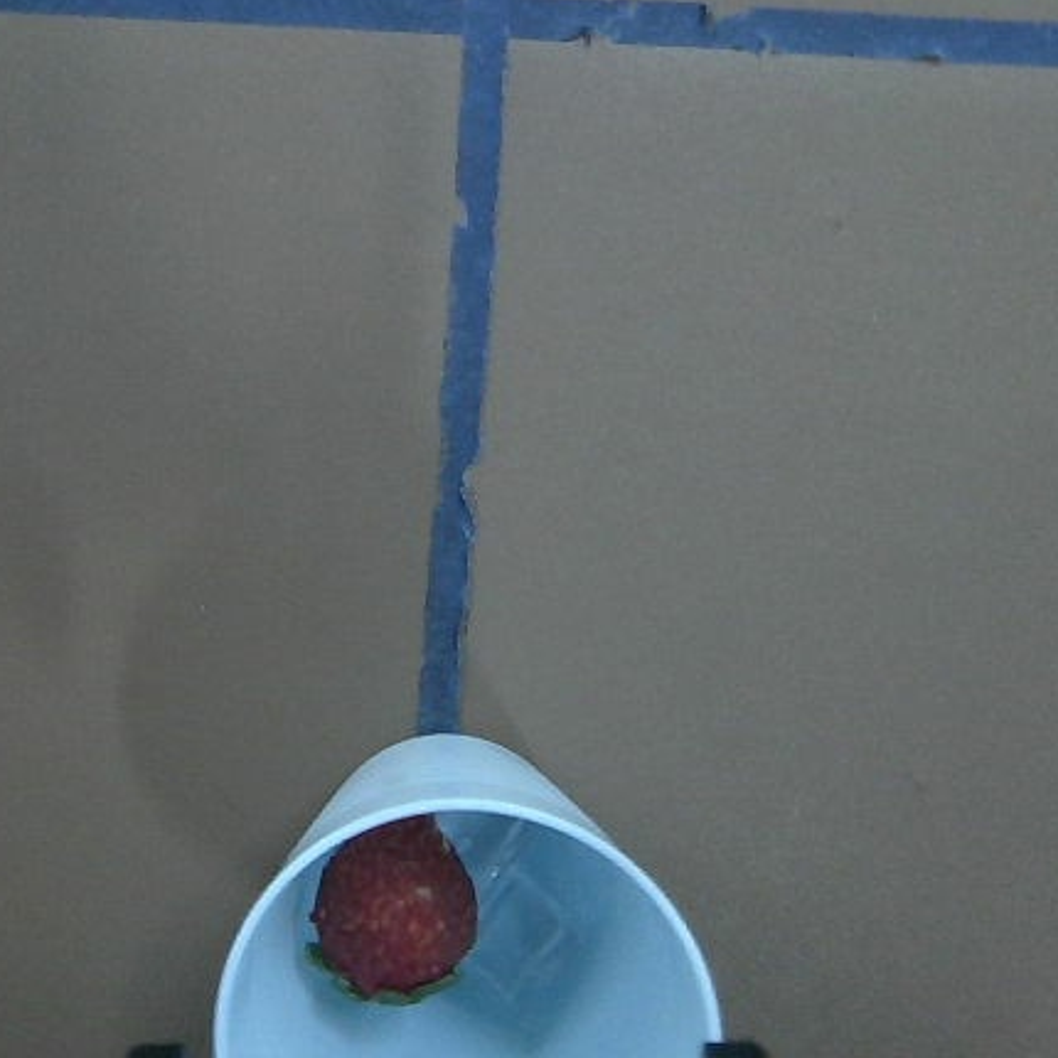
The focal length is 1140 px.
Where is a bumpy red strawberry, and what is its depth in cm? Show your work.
Position in the image: (392, 906)
Edges: (315, 952), (467, 877)
Span in the image = sqrt((467 - 315)^2 + (952 - 877)^2) = 169 px
Actual span: about 3.4 cm
Distance from the camera = focal length * actual span / span in the image = 1140 * 3.4 / 169 = 22.9 cm
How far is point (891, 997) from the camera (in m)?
0.26
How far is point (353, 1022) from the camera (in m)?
0.23
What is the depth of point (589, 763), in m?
0.26
